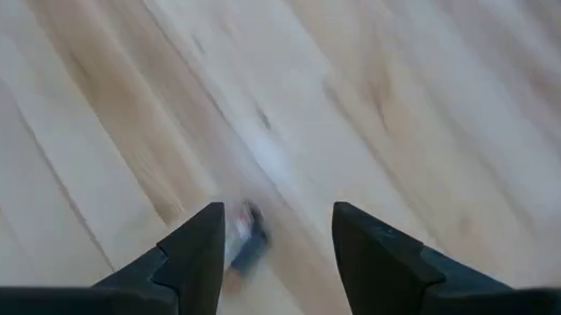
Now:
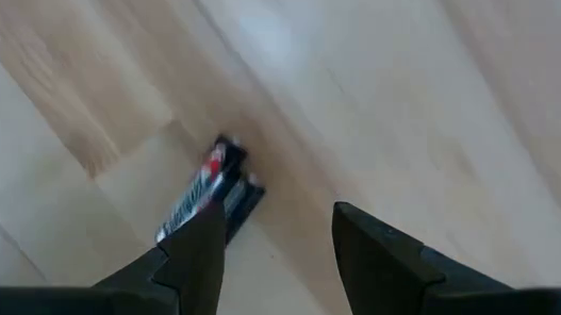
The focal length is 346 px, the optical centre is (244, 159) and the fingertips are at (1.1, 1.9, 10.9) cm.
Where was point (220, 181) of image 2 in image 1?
[248, 235]
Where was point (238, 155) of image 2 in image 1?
[257, 217]
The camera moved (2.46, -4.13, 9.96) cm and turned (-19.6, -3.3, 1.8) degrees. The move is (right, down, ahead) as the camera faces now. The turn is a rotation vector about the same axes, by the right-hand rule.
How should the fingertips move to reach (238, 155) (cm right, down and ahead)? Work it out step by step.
Match in image 1: (257, 217)
Lens distortion: small
With the camera's turn undone = (257, 217) rotated by (19.6, 3.3, -1.8) degrees = (277, 97)
Parallax in y = 97 - 155 = -58 px
Pixels from centre = 97 - 159 = -62 px
Depth = (focal length * move down - pixels from centre * move ahead) / parallax = (346 * (-4.13) - (-62) * 9.96) / (-58) = (-1428.98 - (-617.52)) / (-58) = -811.46 / (-58) = 14.0 cm
Right of the camera = (x - centre x) * depth / focal length = (238 - 244) * 14.0 / 346 = -0.2 cm
Down from the camera = (y - centre y) * depth / focal length = (155 - 159) * 14.0 / 346 = -0.2 cm
Offset = (right, down, depth) - fingertips = (-0.2, -0.2, 14.0) - (1.1, 1.9, 10.9) = (-1.3, -2.1, 3.1) cm
Between the fingers? no
